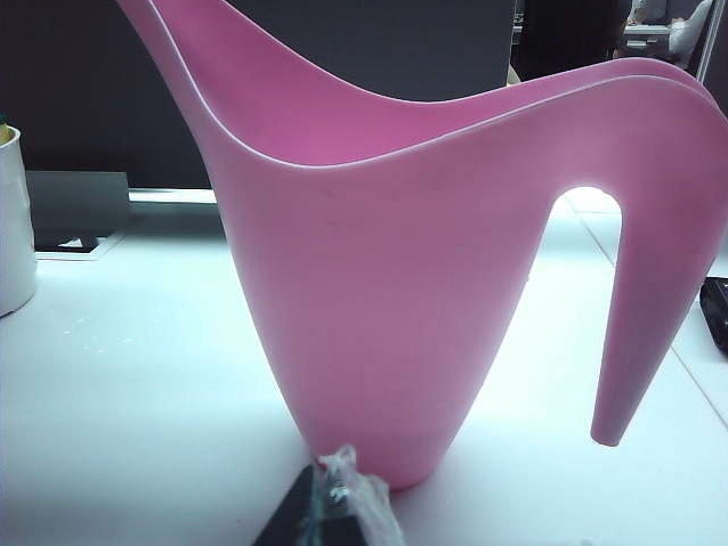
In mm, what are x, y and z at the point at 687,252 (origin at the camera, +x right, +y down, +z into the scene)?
(111, -7, 177)

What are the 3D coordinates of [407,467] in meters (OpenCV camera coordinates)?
(0.022, 0.099, 0.263)

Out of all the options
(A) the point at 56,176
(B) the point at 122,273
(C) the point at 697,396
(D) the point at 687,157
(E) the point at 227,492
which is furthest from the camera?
(A) the point at 56,176

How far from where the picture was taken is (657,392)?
344 mm

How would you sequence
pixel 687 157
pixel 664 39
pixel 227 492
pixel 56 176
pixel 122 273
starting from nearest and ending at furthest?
pixel 687 157
pixel 227 492
pixel 122 273
pixel 56 176
pixel 664 39

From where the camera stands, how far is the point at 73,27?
0.526 metres

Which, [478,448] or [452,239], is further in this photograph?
[478,448]

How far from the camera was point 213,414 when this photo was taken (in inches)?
12.85

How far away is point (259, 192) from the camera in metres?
0.177

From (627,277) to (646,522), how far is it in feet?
0.484

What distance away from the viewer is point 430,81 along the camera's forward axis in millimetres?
547

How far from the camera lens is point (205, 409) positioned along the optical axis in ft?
1.084

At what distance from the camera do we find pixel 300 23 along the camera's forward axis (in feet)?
1.716

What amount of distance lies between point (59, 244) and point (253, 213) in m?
0.447

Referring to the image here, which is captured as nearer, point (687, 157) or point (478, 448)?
point (687, 157)

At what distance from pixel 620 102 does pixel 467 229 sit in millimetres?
59

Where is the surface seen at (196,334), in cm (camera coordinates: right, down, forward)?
(-12.8, 4.7, 40.1)

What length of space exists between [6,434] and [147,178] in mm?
357

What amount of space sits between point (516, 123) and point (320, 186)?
0.206 feet

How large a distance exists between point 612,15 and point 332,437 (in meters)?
3.346

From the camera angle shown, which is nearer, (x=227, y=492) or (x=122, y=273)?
(x=227, y=492)

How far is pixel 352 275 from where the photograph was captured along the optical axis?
0.186 m

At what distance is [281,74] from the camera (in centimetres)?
25.4
